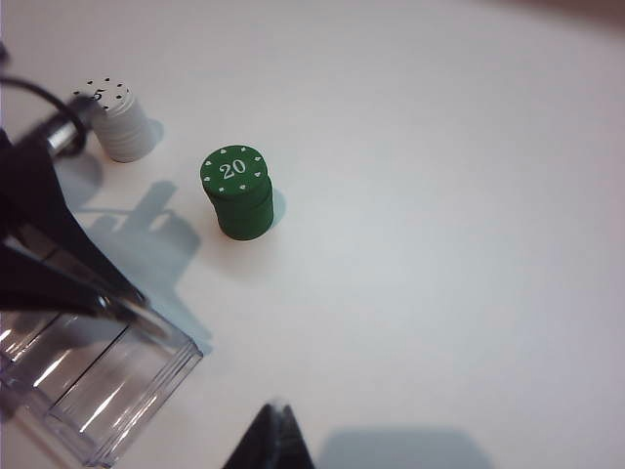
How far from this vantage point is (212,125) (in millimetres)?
361

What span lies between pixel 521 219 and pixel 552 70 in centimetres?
15.7

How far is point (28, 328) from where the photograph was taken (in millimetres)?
268

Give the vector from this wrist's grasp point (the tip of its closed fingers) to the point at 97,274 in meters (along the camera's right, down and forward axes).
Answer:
(-0.088, -0.019, 0.100)

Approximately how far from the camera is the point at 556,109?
347mm

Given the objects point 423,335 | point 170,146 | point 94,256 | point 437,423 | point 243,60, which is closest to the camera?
point 94,256

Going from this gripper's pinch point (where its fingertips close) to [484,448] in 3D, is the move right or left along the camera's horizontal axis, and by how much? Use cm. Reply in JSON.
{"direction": "right", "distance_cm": 9.4}

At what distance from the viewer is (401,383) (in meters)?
0.25

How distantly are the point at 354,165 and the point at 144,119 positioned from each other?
161 mm

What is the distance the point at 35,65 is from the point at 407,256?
1.271ft

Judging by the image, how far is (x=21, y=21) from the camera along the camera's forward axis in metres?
0.46

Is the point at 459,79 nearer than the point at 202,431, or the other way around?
the point at 202,431

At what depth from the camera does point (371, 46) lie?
0.40 m

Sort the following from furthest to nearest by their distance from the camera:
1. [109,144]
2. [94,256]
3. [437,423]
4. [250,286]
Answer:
[109,144] > [250,286] > [437,423] > [94,256]

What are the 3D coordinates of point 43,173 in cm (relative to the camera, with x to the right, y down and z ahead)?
(-12.2, -2.7, 19.8)

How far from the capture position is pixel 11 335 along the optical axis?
10.42 inches

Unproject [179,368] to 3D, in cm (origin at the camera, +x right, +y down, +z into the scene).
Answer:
(-8.0, 7.8, 25.6)

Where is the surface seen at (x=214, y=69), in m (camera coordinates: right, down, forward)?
(-0.093, -0.146, 0.397)

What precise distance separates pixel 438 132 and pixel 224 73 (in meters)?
0.19

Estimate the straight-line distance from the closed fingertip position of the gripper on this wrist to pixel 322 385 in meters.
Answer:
0.16

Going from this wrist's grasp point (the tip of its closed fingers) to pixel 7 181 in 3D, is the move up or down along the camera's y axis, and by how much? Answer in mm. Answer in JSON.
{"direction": "up", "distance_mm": 59}

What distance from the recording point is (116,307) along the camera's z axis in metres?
0.20

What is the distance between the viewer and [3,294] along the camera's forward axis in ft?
0.63

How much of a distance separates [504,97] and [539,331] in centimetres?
19.5

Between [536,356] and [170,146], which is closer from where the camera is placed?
[536,356]

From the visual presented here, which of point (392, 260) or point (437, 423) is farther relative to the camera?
point (392, 260)

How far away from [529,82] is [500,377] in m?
0.25
